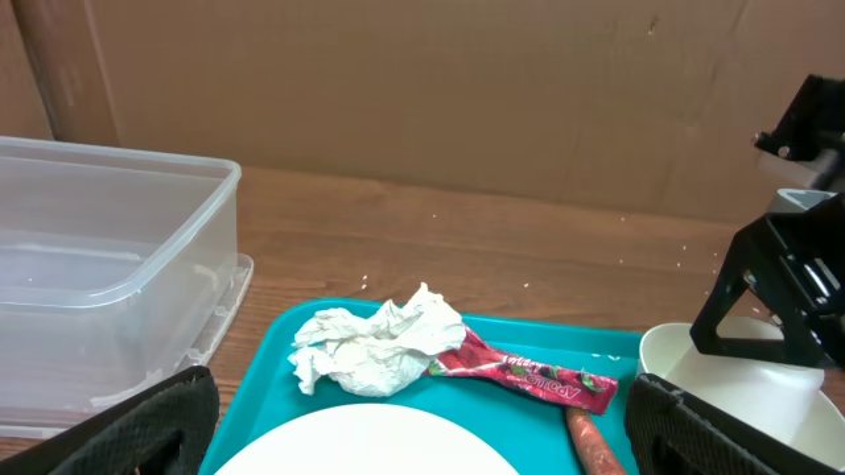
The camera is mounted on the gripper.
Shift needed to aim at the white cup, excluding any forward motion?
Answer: 193 millimetres right, 110 millimetres down
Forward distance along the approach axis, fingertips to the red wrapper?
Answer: about 142 millimetres
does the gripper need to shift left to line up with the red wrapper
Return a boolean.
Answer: false
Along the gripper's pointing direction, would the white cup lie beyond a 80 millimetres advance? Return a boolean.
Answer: true
